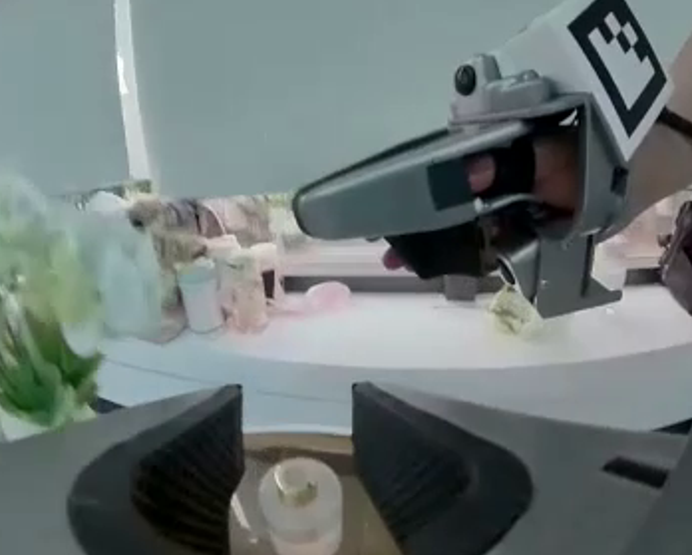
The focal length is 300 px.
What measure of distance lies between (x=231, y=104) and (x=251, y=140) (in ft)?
0.33

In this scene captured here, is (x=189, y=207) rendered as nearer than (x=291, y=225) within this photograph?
Yes

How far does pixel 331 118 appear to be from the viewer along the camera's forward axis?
23.47 inches

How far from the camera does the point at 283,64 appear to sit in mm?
550

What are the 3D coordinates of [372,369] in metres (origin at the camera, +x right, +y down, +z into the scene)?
(0.055, 0.181, 0.595)

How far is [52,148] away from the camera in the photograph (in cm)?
63.7

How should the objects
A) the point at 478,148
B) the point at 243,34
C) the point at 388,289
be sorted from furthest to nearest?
1. the point at 388,289
2. the point at 243,34
3. the point at 478,148

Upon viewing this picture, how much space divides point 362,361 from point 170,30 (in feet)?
2.99

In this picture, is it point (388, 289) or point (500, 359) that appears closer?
point (500, 359)

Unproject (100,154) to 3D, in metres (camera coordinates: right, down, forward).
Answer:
(-0.701, -0.345, 0.639)

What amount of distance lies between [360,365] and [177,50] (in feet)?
2.79

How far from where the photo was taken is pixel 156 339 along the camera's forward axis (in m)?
0.60

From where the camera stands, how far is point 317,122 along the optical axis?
1.976ft

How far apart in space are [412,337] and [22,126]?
1.45 m

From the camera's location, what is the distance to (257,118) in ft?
1.99

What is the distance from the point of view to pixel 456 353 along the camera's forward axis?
635mm

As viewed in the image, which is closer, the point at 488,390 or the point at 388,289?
the point at 488,390

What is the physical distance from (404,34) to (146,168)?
2.452 feet

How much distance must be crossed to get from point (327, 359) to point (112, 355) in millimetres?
579

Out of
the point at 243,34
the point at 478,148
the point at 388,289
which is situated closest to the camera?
the point at 478,148

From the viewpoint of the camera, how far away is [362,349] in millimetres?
646

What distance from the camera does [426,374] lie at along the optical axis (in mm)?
583

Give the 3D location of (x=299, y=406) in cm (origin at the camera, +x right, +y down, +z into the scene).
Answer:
(-9.1, 27.1, 60.5)
